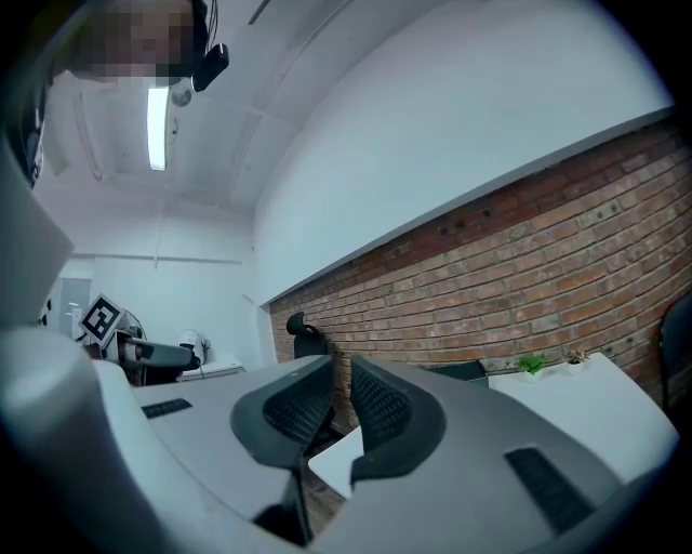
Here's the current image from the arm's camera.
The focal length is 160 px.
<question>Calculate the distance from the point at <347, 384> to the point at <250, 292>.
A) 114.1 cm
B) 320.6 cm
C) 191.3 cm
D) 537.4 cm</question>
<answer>C</answer>
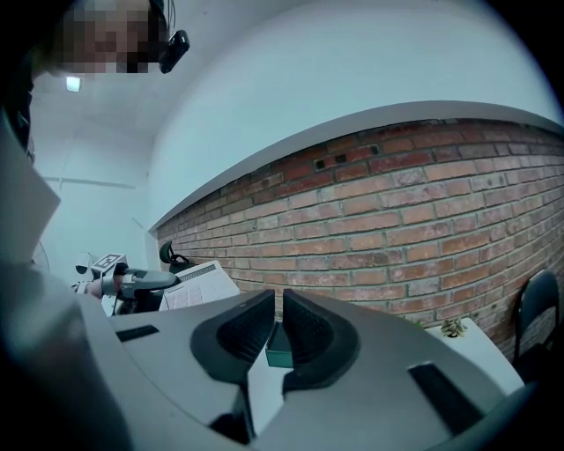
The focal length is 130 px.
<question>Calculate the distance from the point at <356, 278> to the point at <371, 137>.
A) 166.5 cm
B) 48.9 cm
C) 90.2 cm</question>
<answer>B</answer>
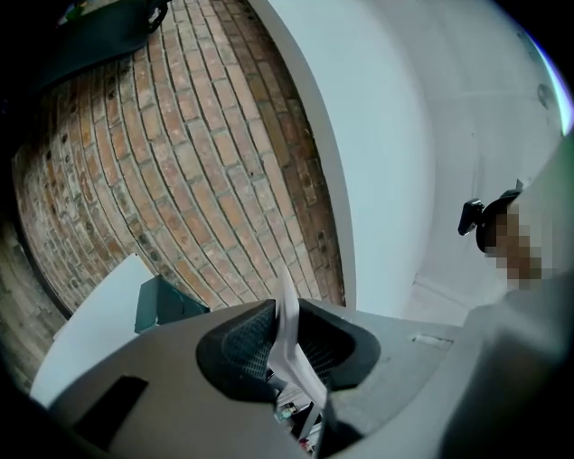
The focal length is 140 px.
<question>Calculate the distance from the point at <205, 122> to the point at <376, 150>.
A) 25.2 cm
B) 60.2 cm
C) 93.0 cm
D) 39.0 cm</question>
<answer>B</answer>
